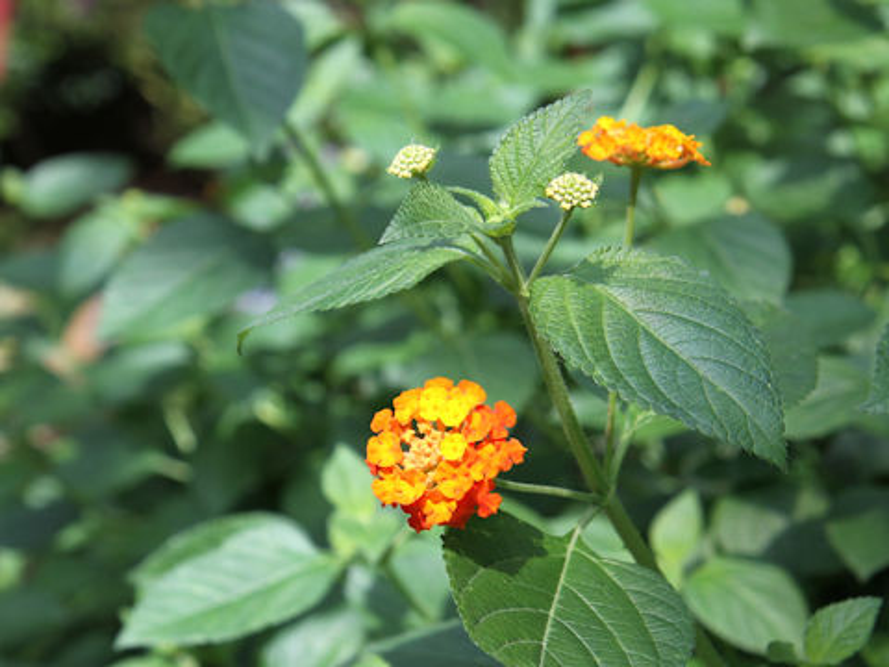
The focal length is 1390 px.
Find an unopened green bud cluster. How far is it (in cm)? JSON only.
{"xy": [573, 191], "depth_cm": 30.3}
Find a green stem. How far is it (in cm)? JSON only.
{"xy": [554, 380], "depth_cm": 31.3}
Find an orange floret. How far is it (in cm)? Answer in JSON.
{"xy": [441, 453], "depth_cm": 29.5}
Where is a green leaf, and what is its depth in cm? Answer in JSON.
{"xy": [665, 345], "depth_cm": 29.2}
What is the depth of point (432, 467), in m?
0.298
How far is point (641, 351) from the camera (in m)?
0.291
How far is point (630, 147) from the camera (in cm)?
32.2
